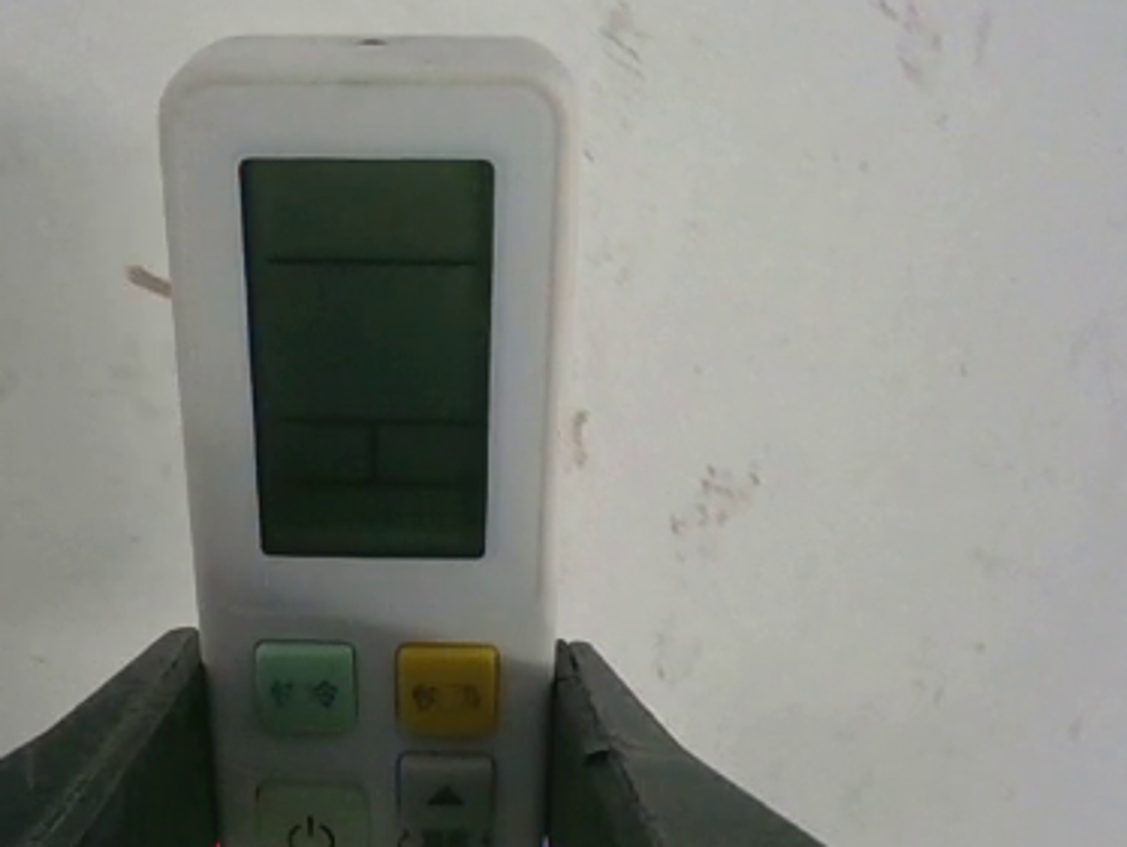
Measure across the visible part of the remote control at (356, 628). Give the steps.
Real size: about 3.4 cm
Edges: (200, 628), (552, 628)
Apparent size = 552 - 200 = 352 px
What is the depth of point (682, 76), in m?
0.32
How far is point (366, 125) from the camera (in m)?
0.10
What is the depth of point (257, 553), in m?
0.12
